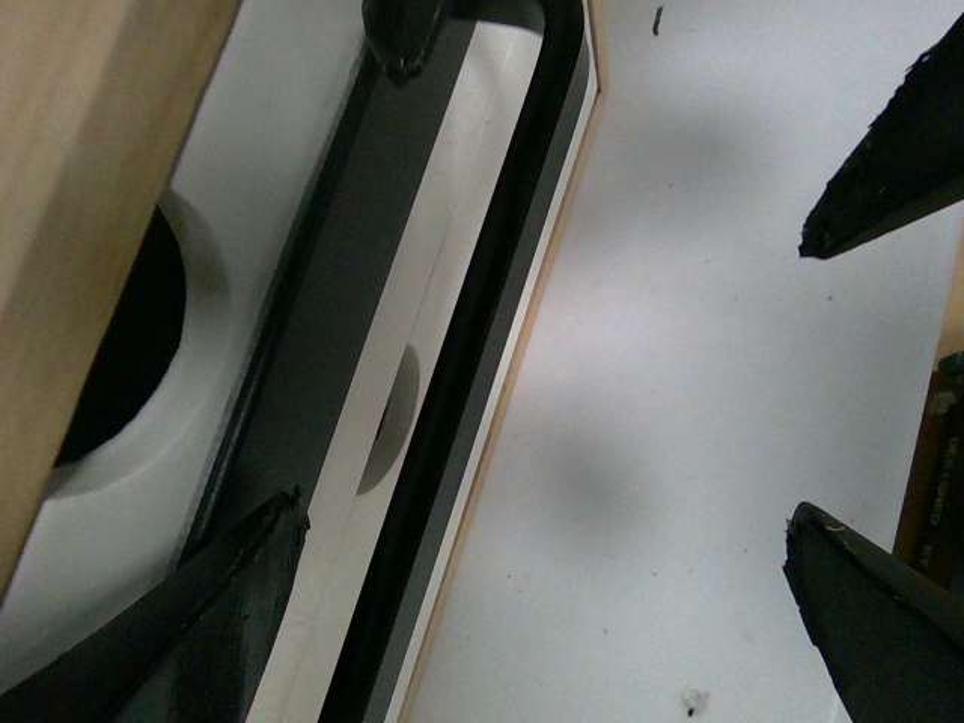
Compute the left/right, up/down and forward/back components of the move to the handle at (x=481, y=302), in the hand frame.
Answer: 0.9 centimeters left; 2.2 centimeters up; 3.1 centimeters forward
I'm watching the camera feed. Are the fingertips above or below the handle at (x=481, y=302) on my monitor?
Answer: below
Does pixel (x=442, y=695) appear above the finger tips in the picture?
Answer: no
